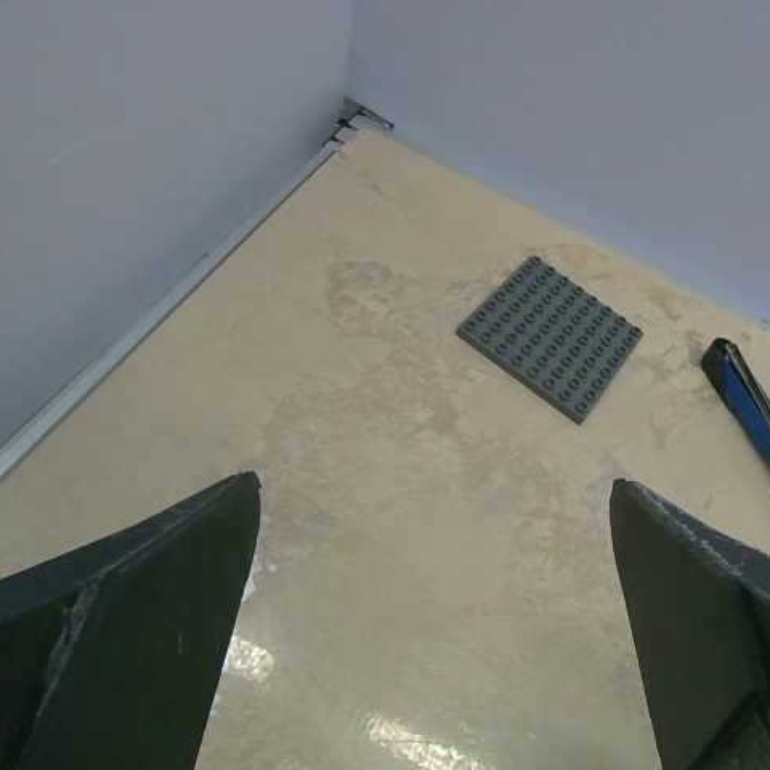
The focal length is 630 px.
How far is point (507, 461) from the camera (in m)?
0.468
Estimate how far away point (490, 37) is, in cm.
56.8
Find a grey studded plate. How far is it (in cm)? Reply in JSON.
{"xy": [549, 332], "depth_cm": 54.1}
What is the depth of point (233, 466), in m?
0.407
